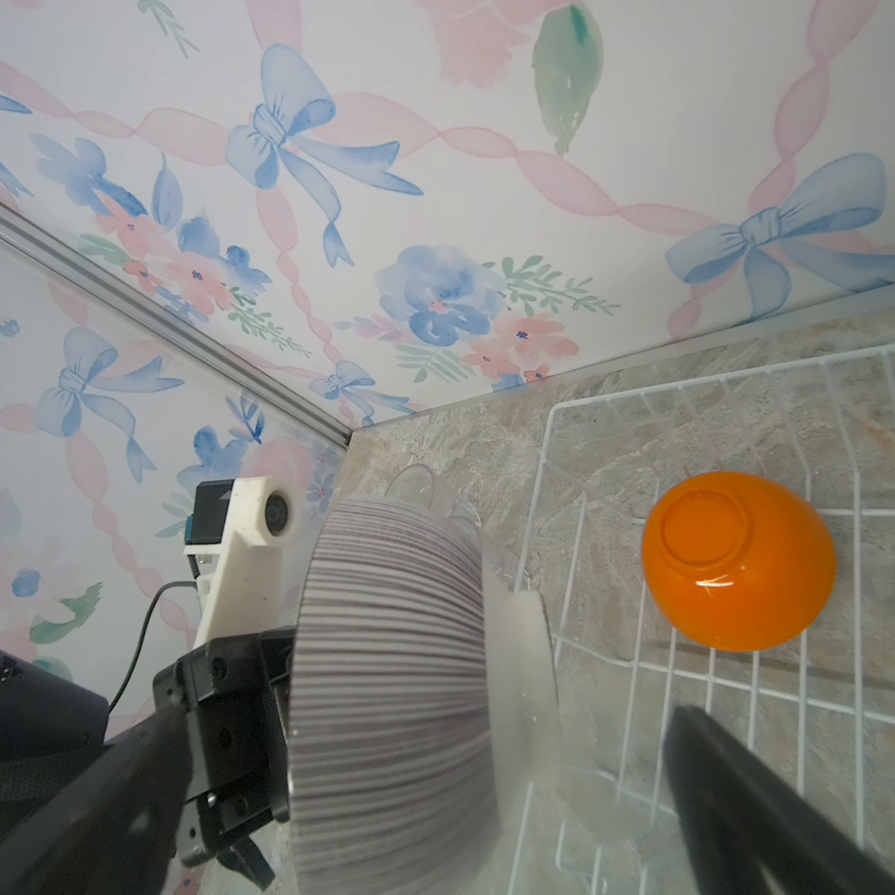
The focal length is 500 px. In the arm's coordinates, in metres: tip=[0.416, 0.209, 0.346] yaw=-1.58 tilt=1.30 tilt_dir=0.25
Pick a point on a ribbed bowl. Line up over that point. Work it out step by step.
Ribbed bowl: pixel (394, 698)
Spot straight below the gripper: (492, 754)
Error right in the image ≈ -0.008 m
Error up in the image ≈ 0.008 m
Image right, in the arm's axes = (cos(yaw), sin(yaw)) = (cos(-1.58), sin(-1.58)) = (-0.009, -1.000)
Image up, in the arm's axes = (-sin(yaw), cos(yaw)) = (1.000, -0.009)
Move = error right × image right + error up × image up = -0.008 × (-0.009, -1.000) + 0.008 × (1.000, -0.009) = (0.008, 0.008) m
New position = tip + move = (0.416, 0.209) + (0.008, 0.008) = (0.424, 0.217) m
Length of the move = √(0.008² + 0.008²) = 0.011 m
Lined up to begin with (within 0.02 m)? 0.011 < 0.02, so yes
